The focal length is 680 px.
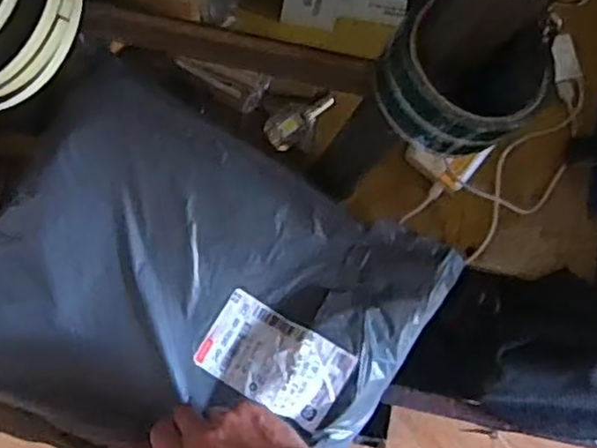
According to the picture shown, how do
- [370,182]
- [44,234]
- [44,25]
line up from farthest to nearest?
[370,182], [44,234], [44,25]

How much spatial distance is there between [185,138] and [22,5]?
0.732 feet

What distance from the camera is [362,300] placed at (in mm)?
612

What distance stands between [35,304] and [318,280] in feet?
0.825

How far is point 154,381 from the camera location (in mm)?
595

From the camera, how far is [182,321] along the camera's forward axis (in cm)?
59.9

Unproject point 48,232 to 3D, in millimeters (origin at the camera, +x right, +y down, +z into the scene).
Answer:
(-220, 7, 575)

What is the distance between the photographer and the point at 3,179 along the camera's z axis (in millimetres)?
691

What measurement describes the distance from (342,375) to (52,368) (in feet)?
0.830

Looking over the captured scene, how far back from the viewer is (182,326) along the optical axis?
0.598m

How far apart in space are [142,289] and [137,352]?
2.15 inches

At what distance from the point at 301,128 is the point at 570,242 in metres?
0.279

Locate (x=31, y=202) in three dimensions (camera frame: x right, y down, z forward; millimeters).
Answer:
(-241, -20, 587)

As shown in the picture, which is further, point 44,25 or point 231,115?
point 231,115

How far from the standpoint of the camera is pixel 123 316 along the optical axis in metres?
0.594

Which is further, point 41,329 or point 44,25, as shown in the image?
point 41,329

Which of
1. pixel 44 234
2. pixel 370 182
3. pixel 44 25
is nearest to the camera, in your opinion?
pixel 44 25

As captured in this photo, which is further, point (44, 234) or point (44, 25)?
point (44, 234)

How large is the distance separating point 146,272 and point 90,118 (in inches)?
5.74

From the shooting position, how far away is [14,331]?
0.585 metres

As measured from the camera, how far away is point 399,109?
400 mm

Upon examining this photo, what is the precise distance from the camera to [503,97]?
0.375 meters

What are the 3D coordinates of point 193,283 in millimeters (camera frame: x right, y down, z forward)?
(-95, 51, 600)
